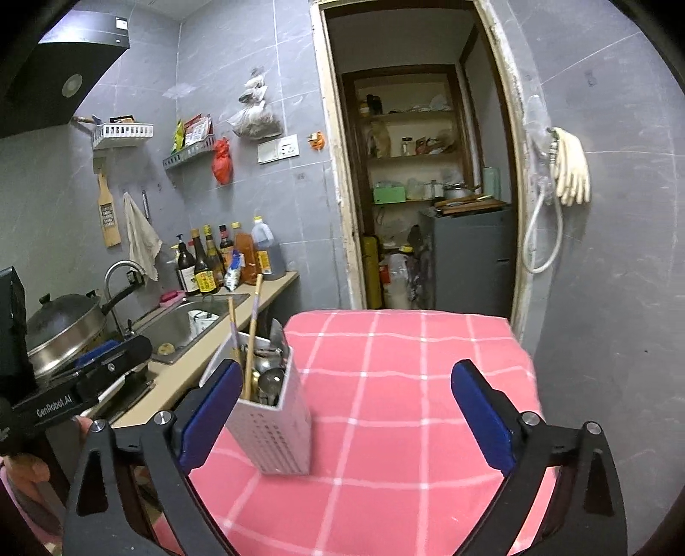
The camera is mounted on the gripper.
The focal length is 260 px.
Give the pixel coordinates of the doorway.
(x=423, y=180)
